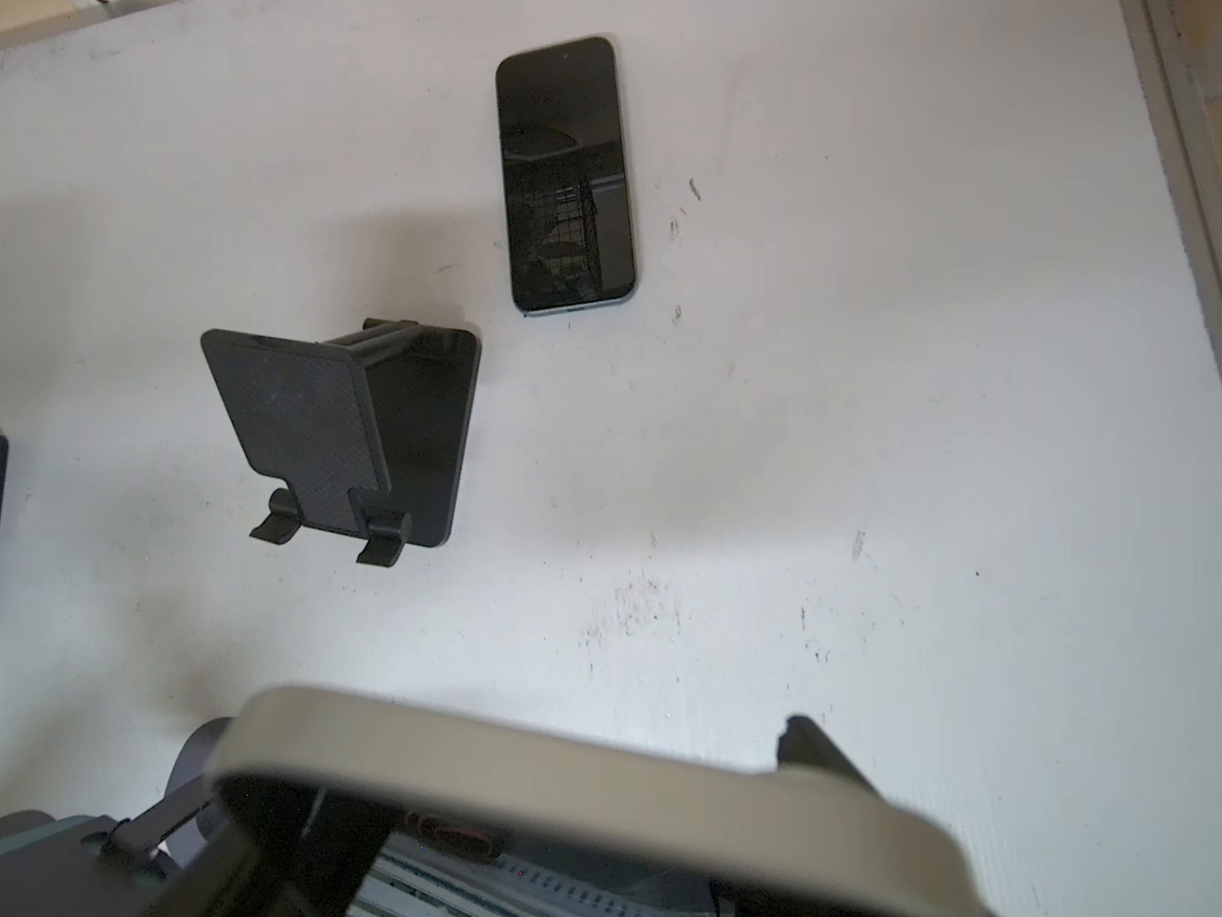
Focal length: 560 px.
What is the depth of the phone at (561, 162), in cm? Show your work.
Real size ~ 15.1 cm
Edges: (550, 47), (576, 308)
Size in the image = sqrt((576 - 550)**2 + (308 - 47)**2) = 262 px
Distance = focal length * real size / size in the image = 560 * 15.1 / 262 = 32.3 cm
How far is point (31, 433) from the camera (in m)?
0.368
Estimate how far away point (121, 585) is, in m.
0.344
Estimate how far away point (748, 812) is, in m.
0.051
